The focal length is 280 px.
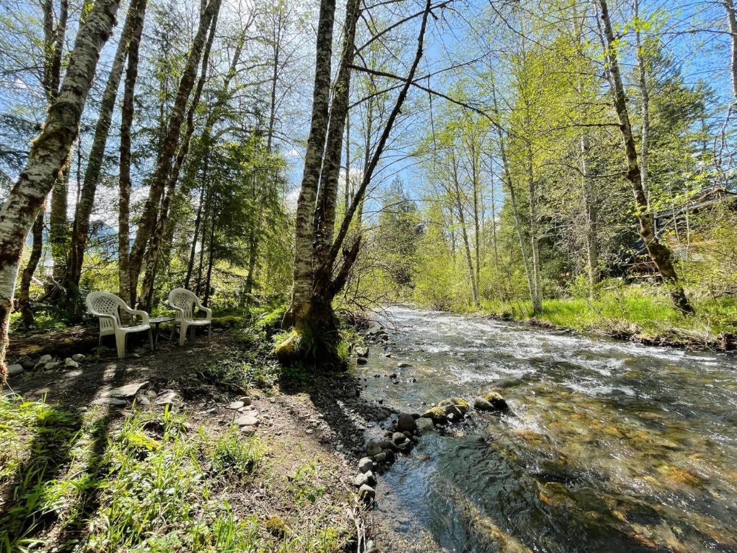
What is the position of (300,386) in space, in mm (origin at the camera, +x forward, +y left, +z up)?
(4293, 1054, -1703)

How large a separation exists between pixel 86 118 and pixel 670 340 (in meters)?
15.2

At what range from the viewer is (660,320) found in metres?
6.90

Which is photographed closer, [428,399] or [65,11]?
[428,399]

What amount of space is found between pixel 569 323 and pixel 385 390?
25.8ft

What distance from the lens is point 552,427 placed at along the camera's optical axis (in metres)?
3.49

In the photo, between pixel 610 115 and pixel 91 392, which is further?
pixel 610 115

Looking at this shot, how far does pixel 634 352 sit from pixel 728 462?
4407 millimetres

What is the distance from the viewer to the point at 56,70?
5840 mm

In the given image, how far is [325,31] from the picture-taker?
504 cm

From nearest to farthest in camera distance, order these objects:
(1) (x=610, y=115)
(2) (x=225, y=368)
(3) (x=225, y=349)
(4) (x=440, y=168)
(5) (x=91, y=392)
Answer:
(5) (x=91, y=392), (2) (x=225, y=368), (3) (x=225, y=349), (1) (x=610, y=115), (4) (x=440, y=168)

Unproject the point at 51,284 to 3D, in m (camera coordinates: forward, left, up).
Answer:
(6.92, 7.93, -0.21)

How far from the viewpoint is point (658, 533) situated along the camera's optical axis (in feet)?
6.66

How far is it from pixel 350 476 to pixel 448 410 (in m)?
1.85

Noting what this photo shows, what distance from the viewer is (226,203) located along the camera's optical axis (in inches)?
329

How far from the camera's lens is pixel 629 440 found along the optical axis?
315cm

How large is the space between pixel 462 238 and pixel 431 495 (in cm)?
1692

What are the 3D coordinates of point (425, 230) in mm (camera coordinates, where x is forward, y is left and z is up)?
(20672, -4296, 3423)

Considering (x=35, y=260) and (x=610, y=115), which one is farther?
(x=610, y=115)

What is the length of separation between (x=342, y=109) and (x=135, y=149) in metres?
6.22

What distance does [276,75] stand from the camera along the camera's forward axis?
10.6 meters

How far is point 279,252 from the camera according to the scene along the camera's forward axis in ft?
33.0

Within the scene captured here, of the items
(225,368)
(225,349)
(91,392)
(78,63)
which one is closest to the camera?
(78,63)
